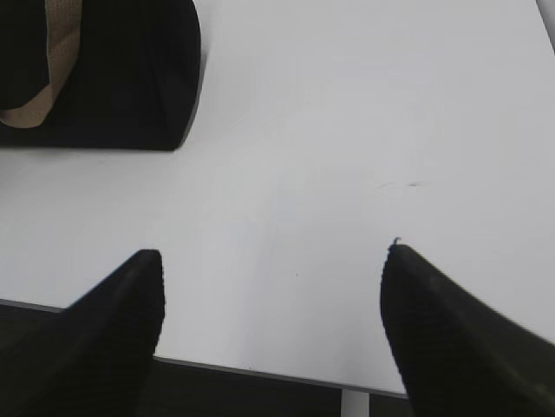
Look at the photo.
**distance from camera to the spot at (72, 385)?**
2.7 in

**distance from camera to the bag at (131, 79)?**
14.2 in

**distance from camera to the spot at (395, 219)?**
14.5 in

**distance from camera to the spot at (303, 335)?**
12.5 in

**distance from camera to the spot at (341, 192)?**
15.0 in

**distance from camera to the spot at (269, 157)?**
15.8 in

